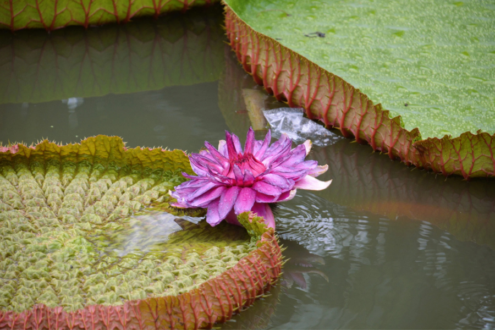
What's the depth to the purple petal at pixel (291, 174)? About 1.107 metres from the camera.
Work out how far the white petal tip at pixel (312, 183) is from the purple petal at pixel (291, 174). Close to 0.056 metres.
